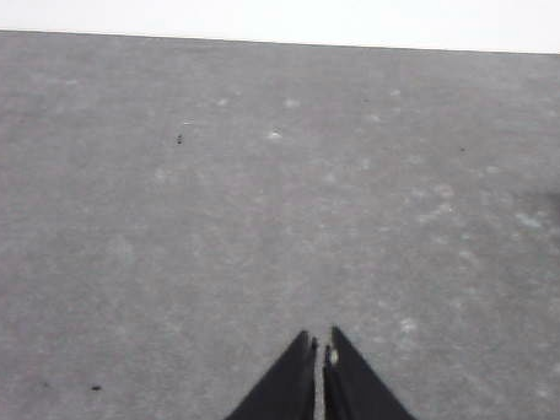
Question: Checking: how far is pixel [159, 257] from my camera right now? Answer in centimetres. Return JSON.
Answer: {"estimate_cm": 33.5}

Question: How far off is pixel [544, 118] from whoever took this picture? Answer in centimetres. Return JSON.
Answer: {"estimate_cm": 53.3}

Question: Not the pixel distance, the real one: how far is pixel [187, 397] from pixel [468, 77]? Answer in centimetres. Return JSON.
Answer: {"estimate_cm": 51.3}

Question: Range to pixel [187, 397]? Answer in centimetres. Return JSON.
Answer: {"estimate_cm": 25.1}

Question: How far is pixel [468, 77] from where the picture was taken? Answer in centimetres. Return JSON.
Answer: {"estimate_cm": 62.8}

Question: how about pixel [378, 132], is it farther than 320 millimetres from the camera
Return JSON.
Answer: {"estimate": true}

